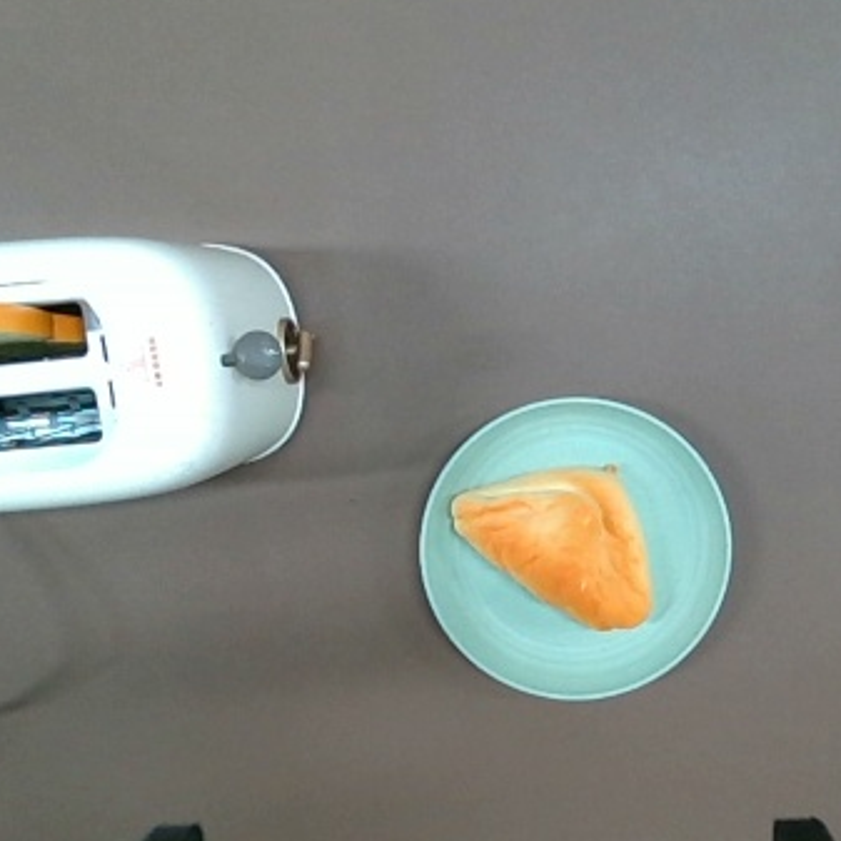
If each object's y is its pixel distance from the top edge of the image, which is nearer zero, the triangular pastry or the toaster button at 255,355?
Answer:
the toaster button
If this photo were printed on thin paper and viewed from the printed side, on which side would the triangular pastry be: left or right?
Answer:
right
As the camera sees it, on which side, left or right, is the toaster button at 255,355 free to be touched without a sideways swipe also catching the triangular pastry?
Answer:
left
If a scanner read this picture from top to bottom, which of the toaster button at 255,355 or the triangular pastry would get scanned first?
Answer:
the toaster button
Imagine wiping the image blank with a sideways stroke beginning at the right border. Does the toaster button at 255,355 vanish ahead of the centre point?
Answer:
no
